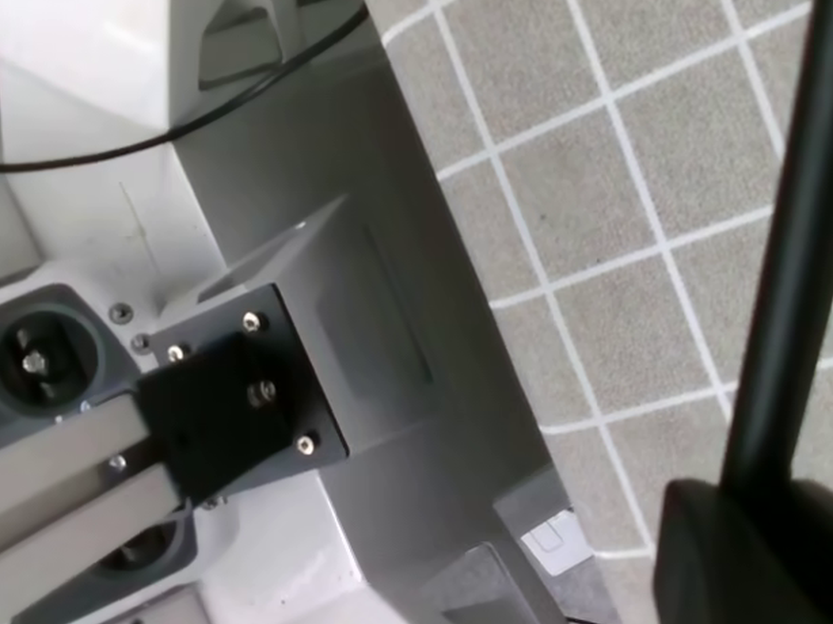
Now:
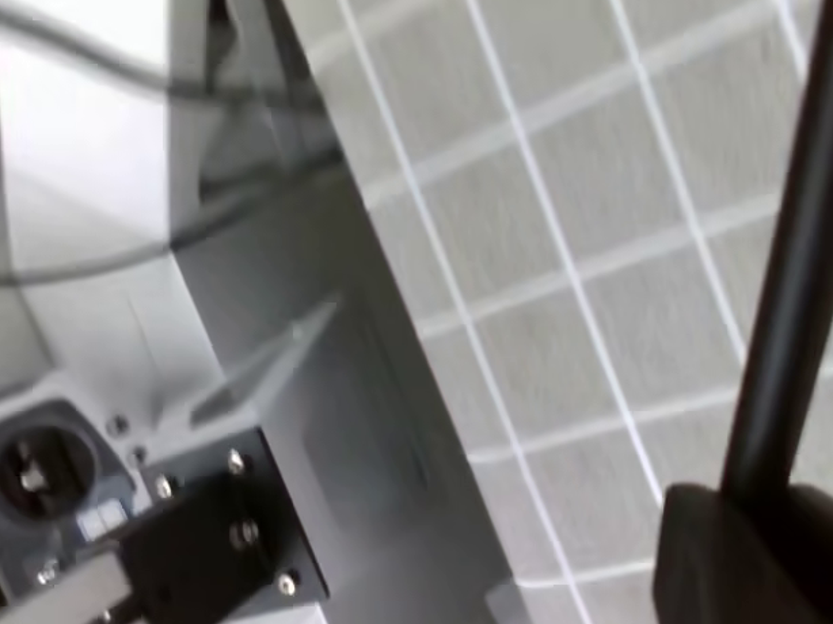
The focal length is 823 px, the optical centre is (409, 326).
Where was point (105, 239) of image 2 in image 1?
[101, 126]
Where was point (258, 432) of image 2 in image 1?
[274, 290]
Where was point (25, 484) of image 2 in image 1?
[26, 367]
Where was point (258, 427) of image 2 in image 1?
[274, 286]
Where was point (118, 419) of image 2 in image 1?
[121, 307]
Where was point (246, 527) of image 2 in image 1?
[263, 385]
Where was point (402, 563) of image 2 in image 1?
[410, 465]
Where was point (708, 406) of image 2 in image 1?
[750, 222]
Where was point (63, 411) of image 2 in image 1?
[63, 298]
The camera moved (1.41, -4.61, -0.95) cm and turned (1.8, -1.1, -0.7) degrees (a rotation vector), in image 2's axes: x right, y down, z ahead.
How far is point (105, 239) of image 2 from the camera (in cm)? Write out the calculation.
In image 1: (101, 126)
Lens distortion: small
With the camera's turn undone = (101, 126) rotated by (-1.8, 1.1, 0.7) degrees = (123, 151)
Parallax in y = 151 - 239 = -88 px
Pixels from centre = 151 - 326 = -175 px
Depth = (focal length * move down - pixels from centre * move ahead) / parallax = (823 * (-4.61) - (-175) * (-0.95)) / (-88) = (-3794.03 - 166.25) / (-88) = -3960.28 / (-88) = 45.0 cm
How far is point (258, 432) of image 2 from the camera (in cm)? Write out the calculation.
In image 1: (274, 290)
Lens distortion: small
With the camera's turn undone = (274, 290) rotated by (-1.8, 1.1, 0.7) degrees = (291, 314)
Parallax in y = 314 - 432 = -118 px
Pixels from centre = 314 - 326 = -12 px
Depth = (focal length * move down - pixels from centre * move ahead) / parallax = (823 * (-4.61) - (-12) * (-0.95)) / (-118) = (-3794.03 - 11.4) / (-118) = -3805.43 / (-118) = 32.2 cm
